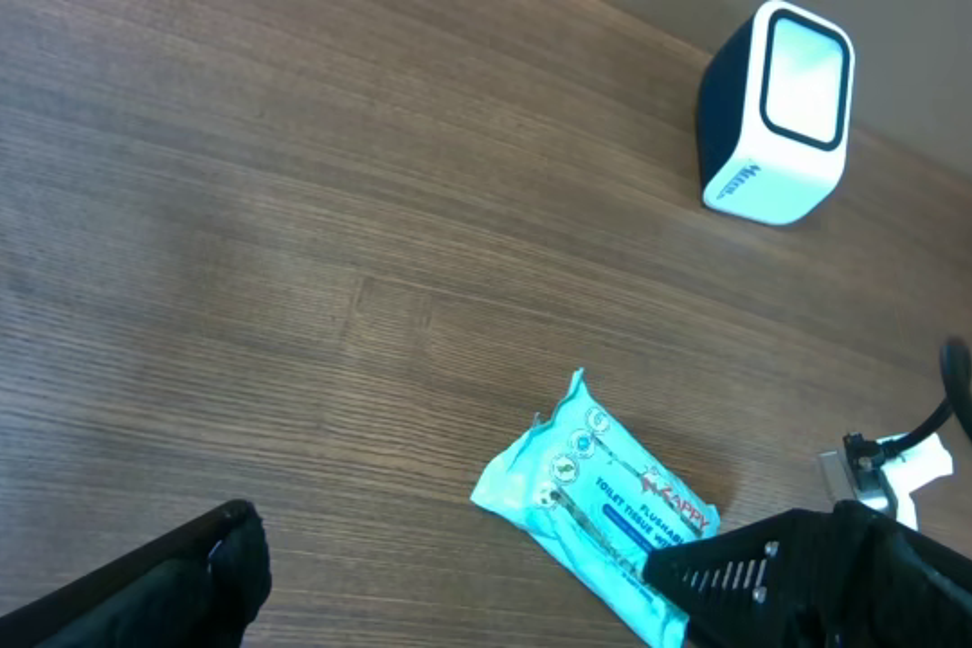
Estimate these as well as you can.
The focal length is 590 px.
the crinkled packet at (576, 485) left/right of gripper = right
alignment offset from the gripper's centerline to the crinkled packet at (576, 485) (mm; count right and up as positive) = 14, -120
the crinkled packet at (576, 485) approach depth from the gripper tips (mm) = 148
